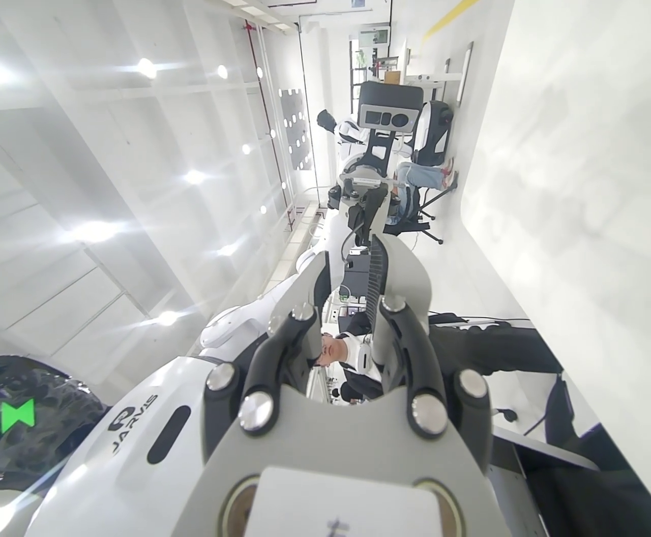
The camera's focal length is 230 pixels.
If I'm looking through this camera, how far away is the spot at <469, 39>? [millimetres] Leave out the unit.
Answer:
2036
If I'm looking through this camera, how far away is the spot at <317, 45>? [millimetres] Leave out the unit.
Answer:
5255
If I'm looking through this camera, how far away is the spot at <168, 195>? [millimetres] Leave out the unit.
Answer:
3576
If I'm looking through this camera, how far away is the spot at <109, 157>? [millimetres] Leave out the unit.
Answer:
2959
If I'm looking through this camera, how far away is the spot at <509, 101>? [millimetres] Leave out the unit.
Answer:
334
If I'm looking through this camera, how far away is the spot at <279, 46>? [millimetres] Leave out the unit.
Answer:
5351
